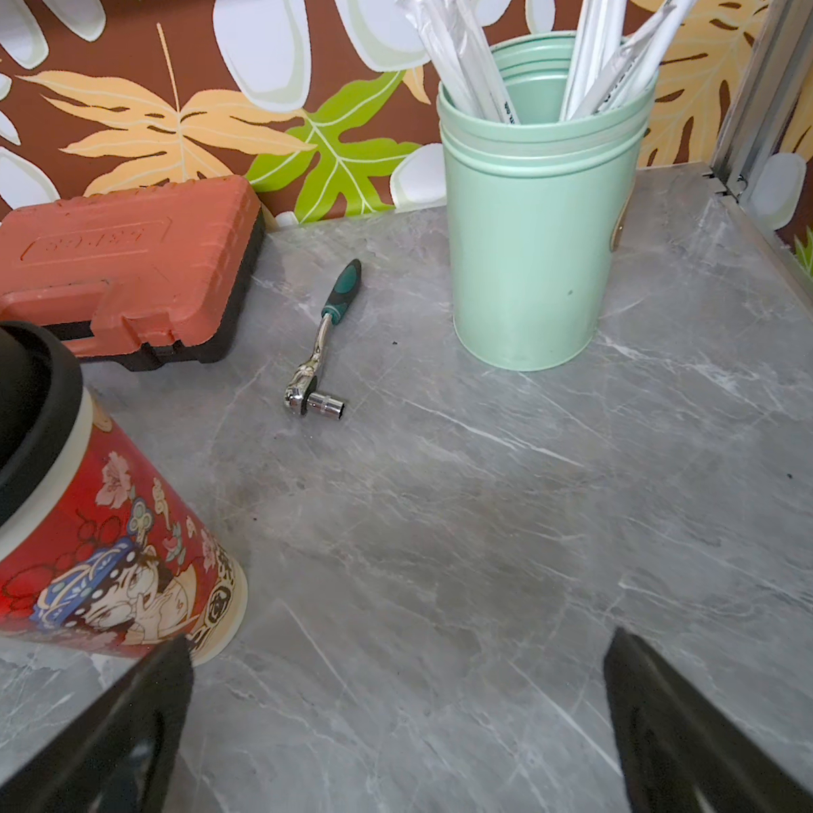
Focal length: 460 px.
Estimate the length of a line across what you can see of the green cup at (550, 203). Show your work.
Actual size ≈ 9.6 cm
Edges: (445, 177), (618, 220)
Apparent size = √((618 - 445)² + (220 - 177)²) = 178 px
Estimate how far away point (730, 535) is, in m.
0.24
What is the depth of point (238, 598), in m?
0.25
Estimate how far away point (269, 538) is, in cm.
28.3
